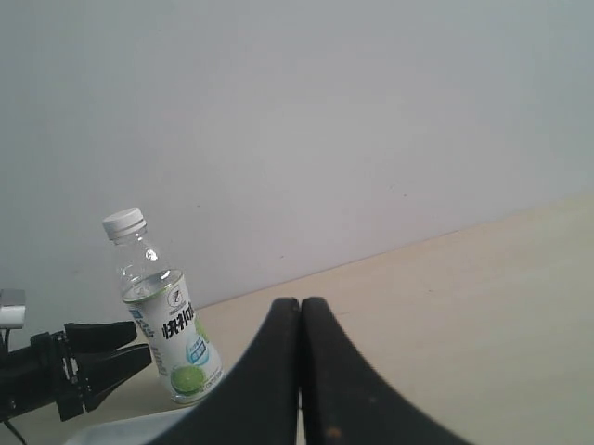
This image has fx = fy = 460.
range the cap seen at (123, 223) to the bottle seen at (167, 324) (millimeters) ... 113
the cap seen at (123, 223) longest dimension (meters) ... 0.04
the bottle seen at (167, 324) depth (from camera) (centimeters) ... 47
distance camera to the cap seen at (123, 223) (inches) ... 17
